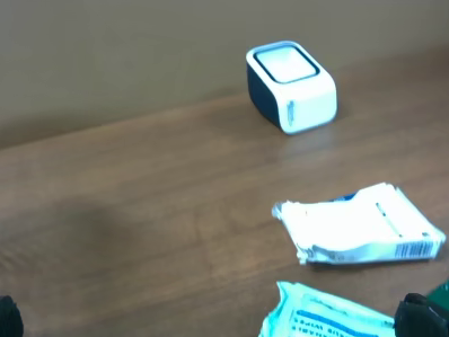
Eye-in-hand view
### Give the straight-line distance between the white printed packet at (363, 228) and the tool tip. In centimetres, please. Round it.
25

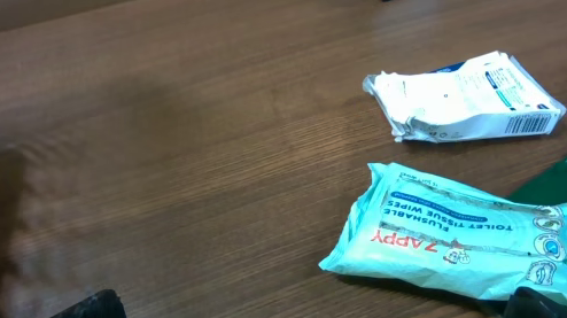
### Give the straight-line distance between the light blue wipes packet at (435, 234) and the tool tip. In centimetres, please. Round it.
10

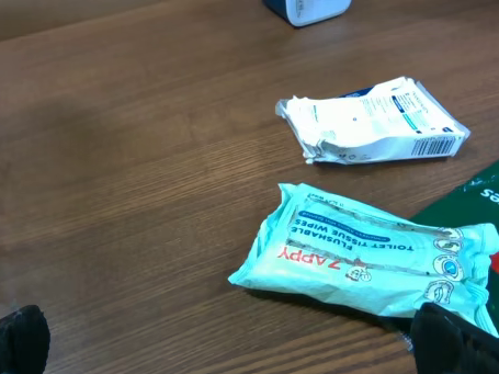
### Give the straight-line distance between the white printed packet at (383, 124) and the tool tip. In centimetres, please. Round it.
22

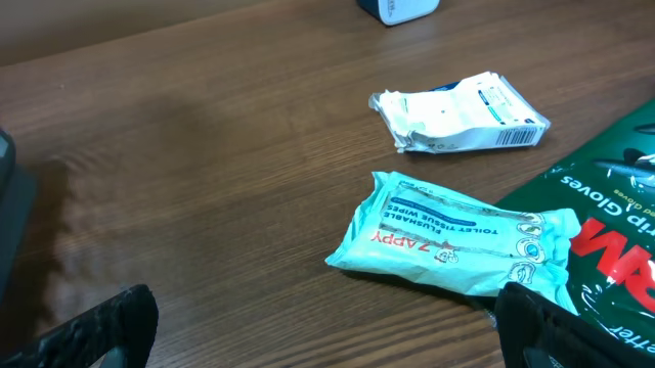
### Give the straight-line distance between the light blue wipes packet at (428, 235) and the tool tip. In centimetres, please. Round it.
10

